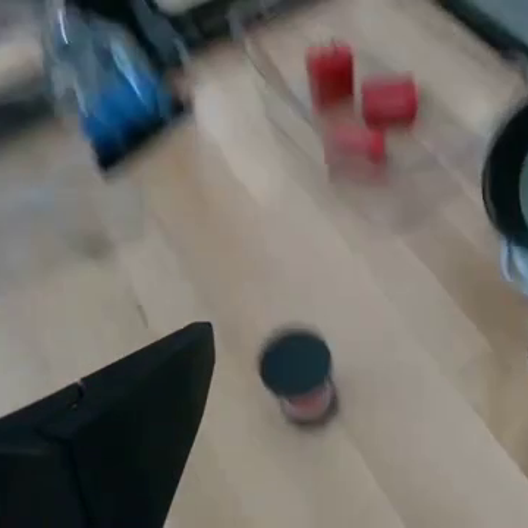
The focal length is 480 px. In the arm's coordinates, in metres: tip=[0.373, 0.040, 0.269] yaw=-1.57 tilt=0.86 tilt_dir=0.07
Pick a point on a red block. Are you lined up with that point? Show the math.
Red block: pixel (389, 93)
Going straight down, the gripper lands at: (381, 467)
Offset right in the image: about 0.024 m
Offset up in the image: about 0.357 m
Image right, in the arm's axes = (cos(yaw), sin(yaw)) = (cos(-1.57), sin(-1.57)) = (0.001, -1.000)
Image up, in the arm's axes = (-sin(yaw), cos(yaw)) = (1.000, 0.001)
Move = offset right * image right + offset up * image up = 0.024 * (0.001, -1.000) + 0.357 * (1.000, 0.001) = (0.357, -0.024) m
Target = tip + move = (0.373, 0.040) + (0.357, -0.024) = (0.730, 0.016) m
Distance to move = sqrt(0.357^2 + (-0.024)^2) = 0.358 m
Lined up (within 0.02 m)? 0.358 >= 0.02, so no
